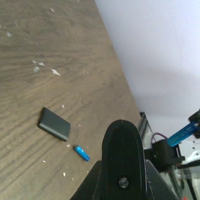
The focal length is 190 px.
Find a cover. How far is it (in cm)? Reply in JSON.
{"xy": [53, 123], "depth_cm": 32.8}
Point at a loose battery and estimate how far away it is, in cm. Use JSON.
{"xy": [81, 153], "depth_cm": 37.1}
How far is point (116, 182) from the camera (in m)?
0.063
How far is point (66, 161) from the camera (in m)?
0.338
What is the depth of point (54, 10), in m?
0.447
